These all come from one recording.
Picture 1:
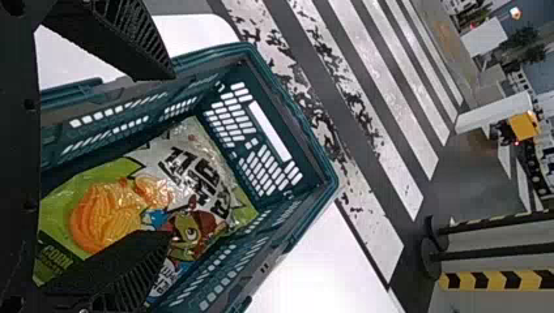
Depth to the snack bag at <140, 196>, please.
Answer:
about 0.30 meters
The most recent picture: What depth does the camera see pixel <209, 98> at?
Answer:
about 0.40 meters
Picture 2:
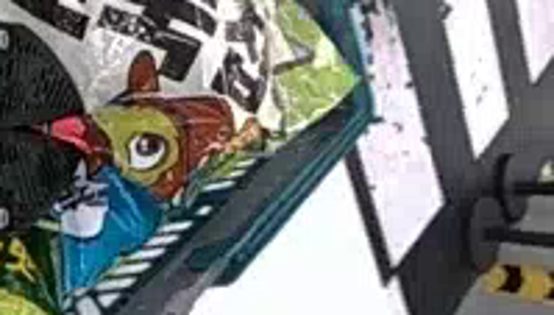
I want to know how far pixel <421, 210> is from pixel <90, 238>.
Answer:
about 2.07 meters
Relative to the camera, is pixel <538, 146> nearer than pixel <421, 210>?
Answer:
no
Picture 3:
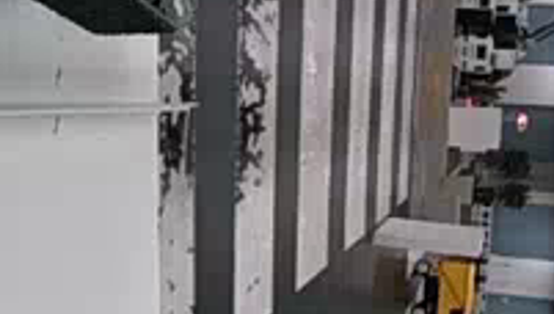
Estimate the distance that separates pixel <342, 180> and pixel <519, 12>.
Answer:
about 6.99 meters
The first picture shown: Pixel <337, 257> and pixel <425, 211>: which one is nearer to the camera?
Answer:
pixel <337, 257>
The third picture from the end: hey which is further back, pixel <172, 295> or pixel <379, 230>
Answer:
pixel <379, 230>
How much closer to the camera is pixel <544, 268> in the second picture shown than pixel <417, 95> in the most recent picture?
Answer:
4.01 meters
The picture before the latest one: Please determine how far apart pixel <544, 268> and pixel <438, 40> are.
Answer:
about 1.06 meters
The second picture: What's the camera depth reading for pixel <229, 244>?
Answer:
about 0.33 meters
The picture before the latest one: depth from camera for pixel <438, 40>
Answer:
about 2.28 meters
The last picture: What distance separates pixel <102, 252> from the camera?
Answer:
about 0.57 meters
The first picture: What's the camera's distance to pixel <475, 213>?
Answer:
about 3.49 meters
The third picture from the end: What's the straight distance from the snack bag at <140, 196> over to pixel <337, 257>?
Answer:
about 0.38 meters
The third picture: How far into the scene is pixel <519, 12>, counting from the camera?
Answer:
about 9.43 meters
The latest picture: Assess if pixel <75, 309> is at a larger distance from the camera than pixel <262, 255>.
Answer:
no
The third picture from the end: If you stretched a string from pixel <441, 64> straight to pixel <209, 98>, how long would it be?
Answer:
about 5.90 meters
